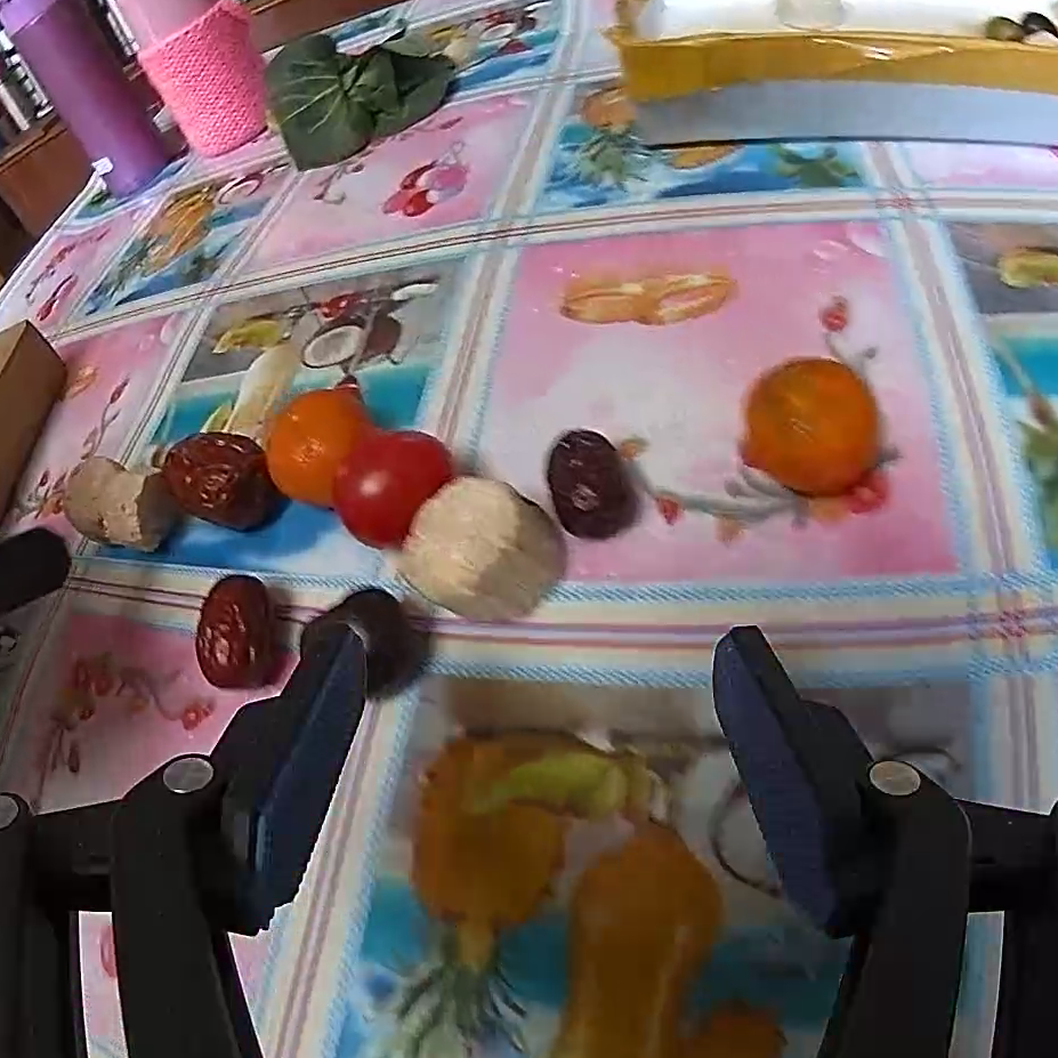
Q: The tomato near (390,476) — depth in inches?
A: The camera is 6.4 in from the tomato near (390,476).
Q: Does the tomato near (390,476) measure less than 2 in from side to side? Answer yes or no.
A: Yes
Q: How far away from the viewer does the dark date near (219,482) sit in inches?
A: It's about 7.3 in away.
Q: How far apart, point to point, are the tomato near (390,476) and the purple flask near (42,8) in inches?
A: approx 19.3 in
